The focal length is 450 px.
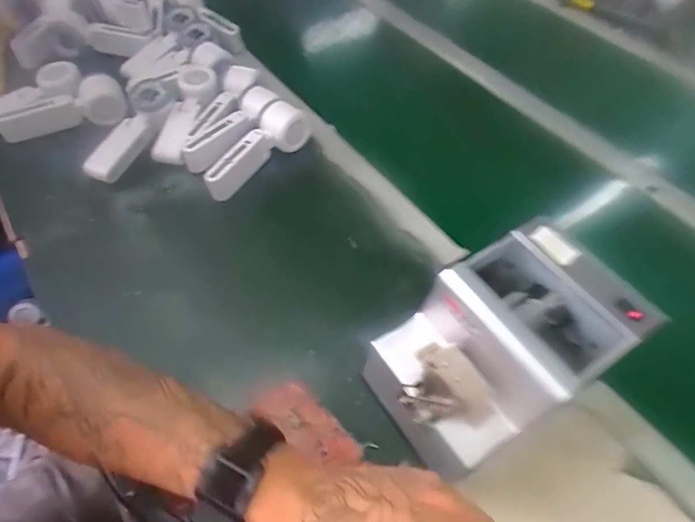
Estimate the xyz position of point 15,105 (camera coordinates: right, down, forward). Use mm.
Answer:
(-432, -202, 548)

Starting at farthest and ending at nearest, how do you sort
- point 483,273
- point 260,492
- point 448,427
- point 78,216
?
point 78,216 → point 483,273 → point 448,427 → point 260,492

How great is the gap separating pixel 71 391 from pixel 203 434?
9.1cm

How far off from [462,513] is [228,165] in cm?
43.5

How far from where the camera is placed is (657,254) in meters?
0.57

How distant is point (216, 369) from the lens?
0.65 meters

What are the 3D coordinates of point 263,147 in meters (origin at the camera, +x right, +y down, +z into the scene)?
(-0.109, -0.145, 0.564)

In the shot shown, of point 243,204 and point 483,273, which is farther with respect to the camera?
point 243,204

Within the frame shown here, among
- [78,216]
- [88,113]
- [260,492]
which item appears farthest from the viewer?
[88,113]

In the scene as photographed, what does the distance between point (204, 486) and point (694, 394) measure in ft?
1.81

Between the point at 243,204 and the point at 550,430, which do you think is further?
the point at 243,204

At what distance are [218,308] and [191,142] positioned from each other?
22.9 cm

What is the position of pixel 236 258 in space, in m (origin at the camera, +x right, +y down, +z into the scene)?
(-0.150, -0.003, 0.588)

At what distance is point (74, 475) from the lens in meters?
0.47

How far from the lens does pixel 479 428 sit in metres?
0.36

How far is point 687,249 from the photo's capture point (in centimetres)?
55.4

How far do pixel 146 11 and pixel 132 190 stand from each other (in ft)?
0.93

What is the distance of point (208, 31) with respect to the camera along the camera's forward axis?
0.65 meters

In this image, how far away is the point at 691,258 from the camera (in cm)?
55.4

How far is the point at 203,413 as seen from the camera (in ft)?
0.94

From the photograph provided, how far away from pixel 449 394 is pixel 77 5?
2.253 ft

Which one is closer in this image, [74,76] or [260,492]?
[260,492]

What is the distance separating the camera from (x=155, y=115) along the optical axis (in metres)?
0.58
